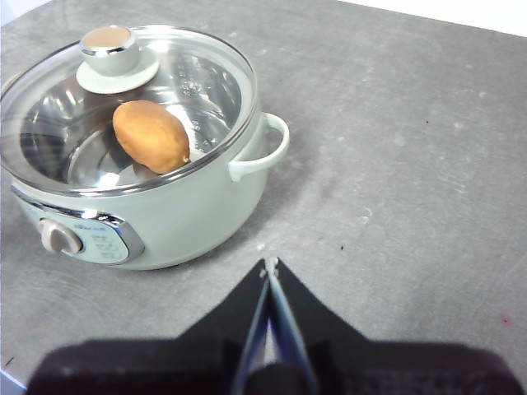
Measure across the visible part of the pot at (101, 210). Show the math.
True size ≈ 23.1 cm
Edge pixels: (26, 214), (254, 79)
Size in pixels = √((254 - 26)² + (214 - 79)²) = 265 px
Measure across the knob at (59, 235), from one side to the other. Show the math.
True size ≈ 2.9 cm
Edge pixels: (41, 235), (78, 237)
Size in pixels = √((78 - 41)² + (237 - 235)²) = 37 px
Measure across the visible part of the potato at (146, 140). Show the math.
True size ≈ 6.0 cm
Edge pixels: (131, 156), (172, 115)
Size in pixels = √((172 - 131)² + (156 - 115)²) = 58 px
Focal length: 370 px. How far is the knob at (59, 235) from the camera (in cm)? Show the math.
Depth = focal length · true size / size in pixels = 370 · 2.9 / 37 = 29.0 cm
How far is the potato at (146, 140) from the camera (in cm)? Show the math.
Depth = focal length · true size / size in pixels = 370 · 6.0 / 58 = 38.3 cm
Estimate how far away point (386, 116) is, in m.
0.521
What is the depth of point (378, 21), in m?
0.684
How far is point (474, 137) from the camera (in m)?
0.487
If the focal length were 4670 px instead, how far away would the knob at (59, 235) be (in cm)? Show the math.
Depth = focal length · true size / size in pixels = 4670 · 2.9 / 37 = 366.0 cm
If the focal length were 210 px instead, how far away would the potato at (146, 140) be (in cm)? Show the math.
Depth = focal length · true size / size in pixels = 210 · 6.0 / 58 = 21.7 cm
